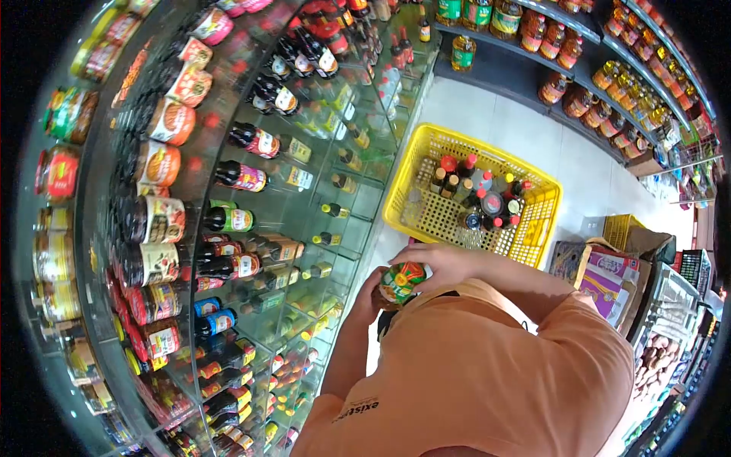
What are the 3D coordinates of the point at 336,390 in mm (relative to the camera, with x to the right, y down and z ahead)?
(-91, 377, 463)

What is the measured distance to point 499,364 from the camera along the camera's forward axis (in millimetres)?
212

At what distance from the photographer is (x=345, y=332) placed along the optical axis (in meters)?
0.483

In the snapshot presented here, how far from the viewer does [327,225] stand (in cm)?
145.0

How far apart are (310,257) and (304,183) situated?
0.630 meters

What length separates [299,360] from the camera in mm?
1146

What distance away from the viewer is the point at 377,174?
52.39 inches

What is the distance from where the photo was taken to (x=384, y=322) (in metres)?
0.805

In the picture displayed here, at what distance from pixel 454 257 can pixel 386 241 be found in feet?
4.011

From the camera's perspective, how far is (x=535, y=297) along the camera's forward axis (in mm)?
317

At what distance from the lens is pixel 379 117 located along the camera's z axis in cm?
101.9

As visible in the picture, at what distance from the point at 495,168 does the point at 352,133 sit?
0.622 metres

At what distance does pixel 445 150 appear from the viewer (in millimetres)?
843

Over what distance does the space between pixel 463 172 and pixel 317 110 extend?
57.1 cm

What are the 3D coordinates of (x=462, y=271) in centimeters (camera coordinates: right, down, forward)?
(15.5, 6.8, 38.8)

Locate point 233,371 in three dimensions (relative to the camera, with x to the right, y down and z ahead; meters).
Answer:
(-0.445, 0.438, 0.541)
